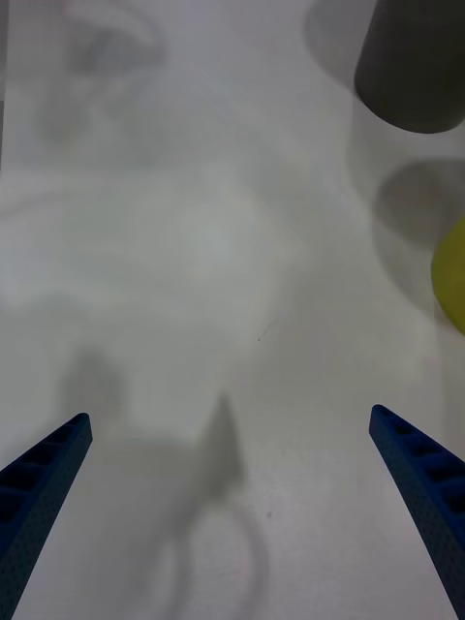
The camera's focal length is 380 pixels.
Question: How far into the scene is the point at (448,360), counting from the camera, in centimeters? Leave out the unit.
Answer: 36.6

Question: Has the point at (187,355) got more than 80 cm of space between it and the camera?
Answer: no

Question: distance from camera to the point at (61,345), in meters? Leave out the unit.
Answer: 0.321

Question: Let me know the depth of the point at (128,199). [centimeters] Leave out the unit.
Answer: 38.4

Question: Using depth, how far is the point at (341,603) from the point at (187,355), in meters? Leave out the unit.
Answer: 0.221

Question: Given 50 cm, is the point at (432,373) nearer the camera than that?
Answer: yes

